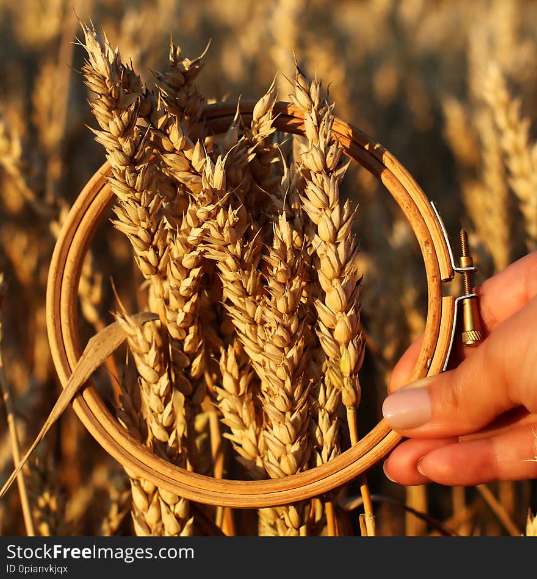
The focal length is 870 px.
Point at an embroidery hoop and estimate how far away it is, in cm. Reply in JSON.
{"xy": [302, 480], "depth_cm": 22.6}
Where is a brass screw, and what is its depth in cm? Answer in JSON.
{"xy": [469, 302], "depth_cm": 23.7}
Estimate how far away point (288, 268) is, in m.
0.22
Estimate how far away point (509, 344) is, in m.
0.23
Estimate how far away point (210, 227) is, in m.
0.22
